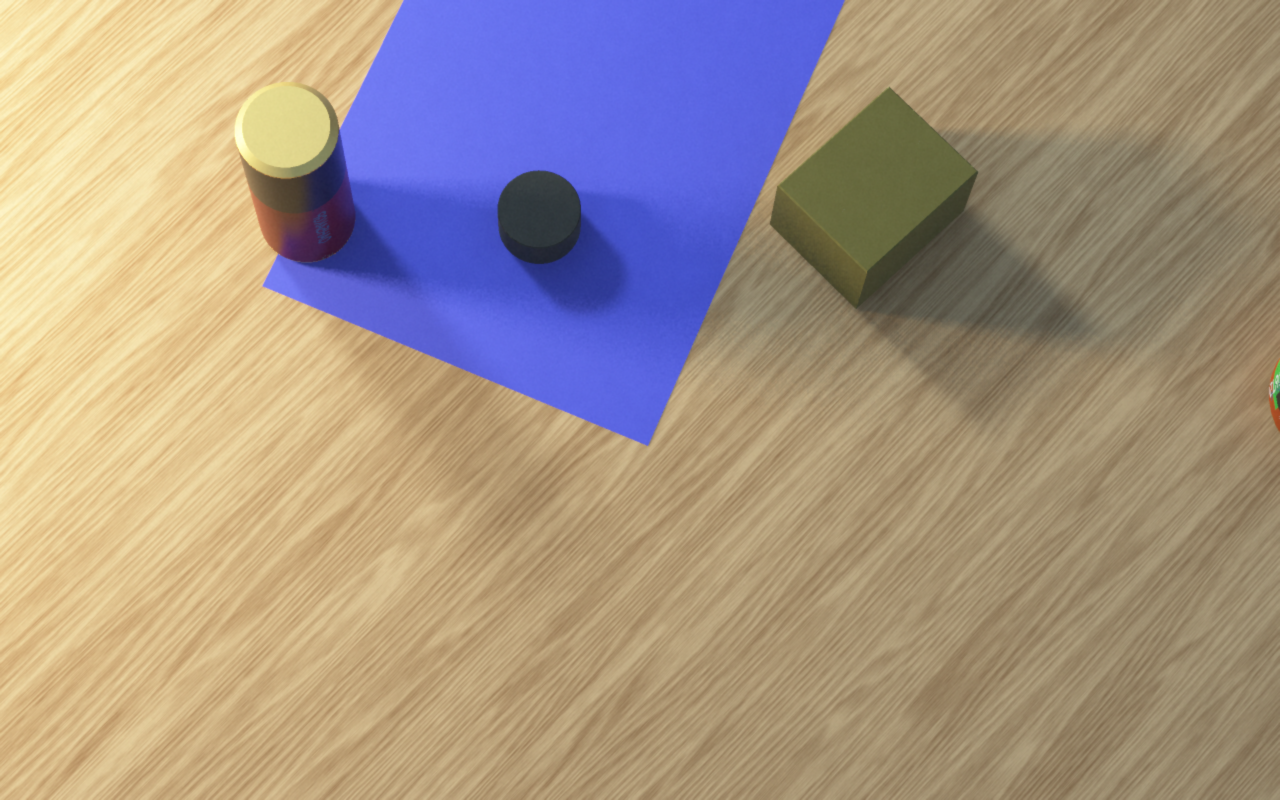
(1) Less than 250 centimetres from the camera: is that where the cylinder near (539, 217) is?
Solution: Yes.
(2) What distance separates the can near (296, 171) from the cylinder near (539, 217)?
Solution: ~16 centimetres.
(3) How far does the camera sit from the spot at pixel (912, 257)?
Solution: ~158 centimetres.
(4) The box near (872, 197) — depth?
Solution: ~153 centimetres.
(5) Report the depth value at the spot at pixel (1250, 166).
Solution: ~161 centimetres.
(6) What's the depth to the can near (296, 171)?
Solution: ~145 centimetres.
